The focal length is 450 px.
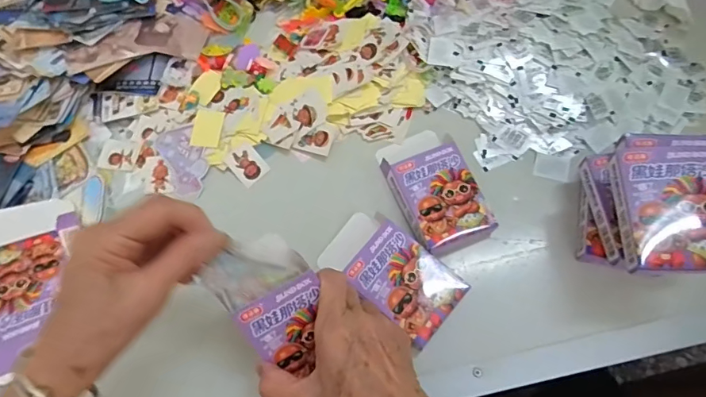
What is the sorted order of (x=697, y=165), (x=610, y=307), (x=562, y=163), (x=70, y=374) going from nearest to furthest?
(x=70, y=374), (x=697, y=165), (x=610, y=307), (x=562, y=163)

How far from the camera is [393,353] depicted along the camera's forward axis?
0.302 meters

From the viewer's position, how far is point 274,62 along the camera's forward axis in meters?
0.490

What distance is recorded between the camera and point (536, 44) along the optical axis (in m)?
0.441

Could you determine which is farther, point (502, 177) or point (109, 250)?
point (502, 177)

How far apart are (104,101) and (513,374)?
0.483 m

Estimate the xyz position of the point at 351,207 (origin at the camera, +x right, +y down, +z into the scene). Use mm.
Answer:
(-2, 9, 449)

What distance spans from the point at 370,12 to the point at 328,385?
39.1 cm

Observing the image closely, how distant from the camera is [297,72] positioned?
1.568 feet

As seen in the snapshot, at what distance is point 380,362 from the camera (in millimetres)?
293

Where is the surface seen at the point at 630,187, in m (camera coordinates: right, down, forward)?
(0.200, -0.008, 0.326)

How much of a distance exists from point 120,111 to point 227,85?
11.7 cm

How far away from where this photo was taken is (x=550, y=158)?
430mm

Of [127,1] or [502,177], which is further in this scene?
[127,1]

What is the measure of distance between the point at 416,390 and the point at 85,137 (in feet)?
1.369

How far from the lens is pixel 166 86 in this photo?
485mm

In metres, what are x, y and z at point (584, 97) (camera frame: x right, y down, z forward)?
(0.219, -0.096, 0.427)

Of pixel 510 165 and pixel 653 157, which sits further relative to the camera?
pixel 510 165

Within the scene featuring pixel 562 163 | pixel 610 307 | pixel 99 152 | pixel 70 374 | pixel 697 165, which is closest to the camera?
pixel 70 374

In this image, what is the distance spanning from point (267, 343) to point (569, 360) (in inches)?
9.56

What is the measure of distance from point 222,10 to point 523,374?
18.93 inches

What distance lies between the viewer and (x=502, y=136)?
44.3cm

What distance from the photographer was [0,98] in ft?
1.518
